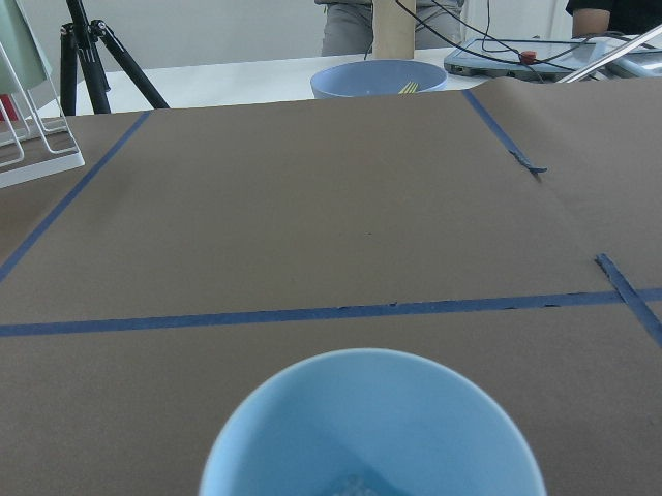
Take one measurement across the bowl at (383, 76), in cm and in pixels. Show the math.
Real size ~ 19.8 cm
Edge pixels: (310, 82), (445, 72)
Size in the image = sqrt((445 - 310)**2 + (82 - 72)**2) = 135 px
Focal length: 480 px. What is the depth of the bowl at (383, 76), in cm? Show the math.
Depth = focal length * real size / size in the image = 480 * 19.8 / 135 = 70.4 cm
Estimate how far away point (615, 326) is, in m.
0.257
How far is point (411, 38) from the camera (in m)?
1.110
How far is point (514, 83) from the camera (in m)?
0.588
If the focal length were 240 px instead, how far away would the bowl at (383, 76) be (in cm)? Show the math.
Depth = focal length * real size / size in the image = 240 * 19.8 / 135 = 35.2 cm
